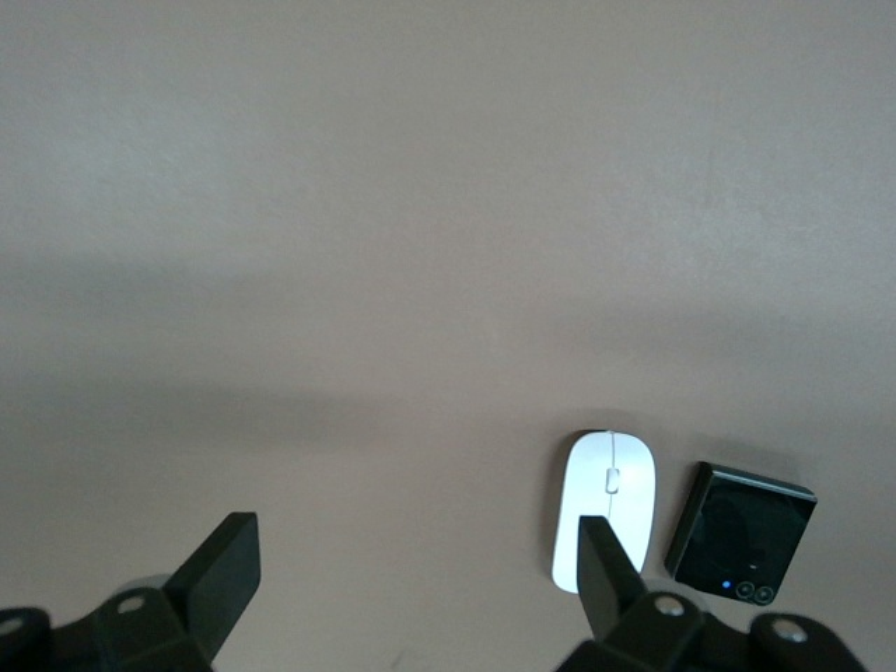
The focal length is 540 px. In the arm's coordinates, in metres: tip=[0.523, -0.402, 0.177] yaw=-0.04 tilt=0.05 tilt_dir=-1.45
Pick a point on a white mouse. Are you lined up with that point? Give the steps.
White mouse: at (611, 472)
Where the gripper would land: (433, 402)
Error right in the picture ≈ 0.106 m
Error up in the picture ≈ -0.041 m
Picture right, in the arm's axes = (cos(yaw), sin(yaw)) = (cos(-0.04), sin(-0.04)) = (0.999, -0.040)
Picture up, in the arm's axes = (-sin(yaw), cos(yaw)) = (0.040, 0.999)
Move = error right · picture right + error up · picture up = 0.106 · (0.999, -0.040) + (-0.041) · (0.040, 0.999) = (0.104, -0.045) m
New position = tip + move = (0.523, -0.402) + (0.104, -0.045) = (0.627, -0.447) m
Length of the move = √(0.104² + (-0.045)²) = 0.113 m
Lined up (within 0.02 m)? 0.113 ≥ 0.02, so no
